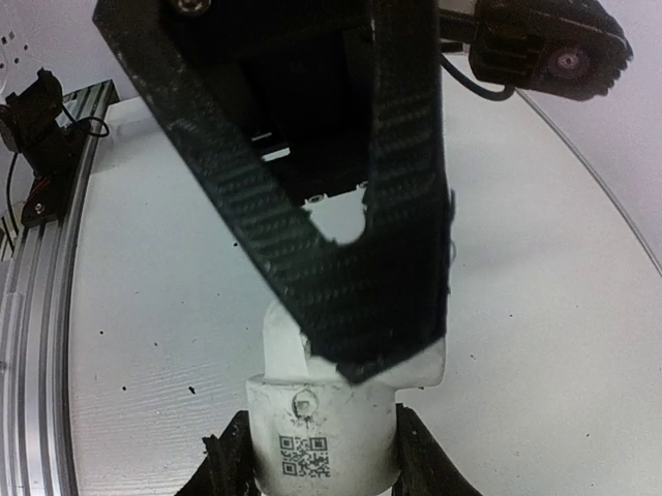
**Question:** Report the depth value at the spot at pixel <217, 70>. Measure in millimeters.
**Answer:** It's about 71 mm away.

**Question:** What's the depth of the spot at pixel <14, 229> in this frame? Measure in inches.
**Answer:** I'd say 13.4 in.

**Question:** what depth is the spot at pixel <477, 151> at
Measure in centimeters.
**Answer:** That's 43.9 cm.

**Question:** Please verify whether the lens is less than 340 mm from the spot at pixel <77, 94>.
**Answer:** No.

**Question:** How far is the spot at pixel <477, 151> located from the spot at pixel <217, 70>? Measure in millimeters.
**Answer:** That's roughly 444 mm.

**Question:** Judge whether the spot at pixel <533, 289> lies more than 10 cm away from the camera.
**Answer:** Yes.

